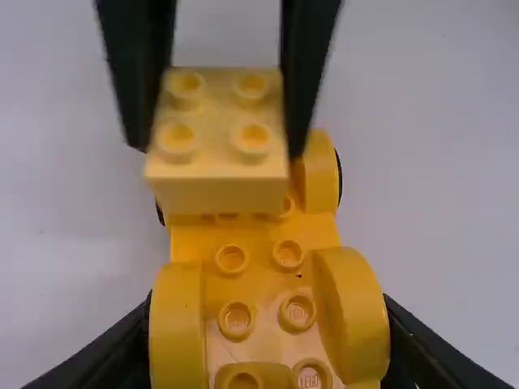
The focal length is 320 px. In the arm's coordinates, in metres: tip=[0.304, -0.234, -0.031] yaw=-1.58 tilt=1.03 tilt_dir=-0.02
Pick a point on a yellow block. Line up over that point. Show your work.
Yellow block: pixel (216, 160)
Spot straight below the gripper: (268, 312)
Offset right in the image: about -0.013 m
Offset up in the image: about 0.025 m
Image right, in the arm's axes = (cos(yaw), sin(yaw)) = (cos(-1.58), sin(-1.58)) = (-0.009, -1.000)
Image up, in the arm's axes = (-sin(yaw), cos(yaw)) = (1.000, -0.009)
Move = offset right * image right + offset up * image up = -0.013 * (-0.009, -1.000) + 0.025 * (1.000, -0.009) = (0.025, 0.013) m
Target = tip + move = (0.304, -0.234) + (0.025, 0.013) = (0.329, -0.221) m
Length of the move = sqrt(0.025^2 + 0.013^2) = 0.028 m
Lined up before the move (within 0.02 m)? 0.028 >= 0.02, so no
